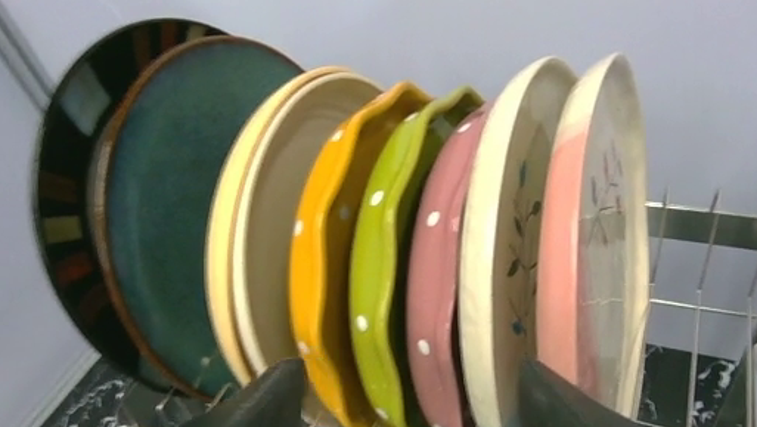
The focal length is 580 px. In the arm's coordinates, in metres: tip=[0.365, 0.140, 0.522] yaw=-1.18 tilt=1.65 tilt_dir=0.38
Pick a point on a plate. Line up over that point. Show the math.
Plate: pixel (514, 152)
Going straight down, the gripper lands: below the image
Gap right in the image: about 0.039 m
Gap up in the image: about 0.097 m
Image right, in the arm's axes = (cos(yaw), sin(yaw)) = (cos(-1.18), sin(-1.18)) = (0.381, -0.925)
Image up, in the arm's axes = (-sin(yaw), cos(yaw)) = (0.925, 0.381)
Move = gap right * image right + gap up * image up = 0.039 * (0.381, -0.925) + 0.097 * (0.925, 0.381) = (0.105, 0.001) m
Goal = tip + move = (0.365, 0.140) + (0.105, 0.001) = (0.470, 0.141) m
Distance to move = sqrt(0.105^2 + 0.001^2) = 0.105 m
Lined up before the move (within 0.02 m)? 0.105 >= 0.02, so no
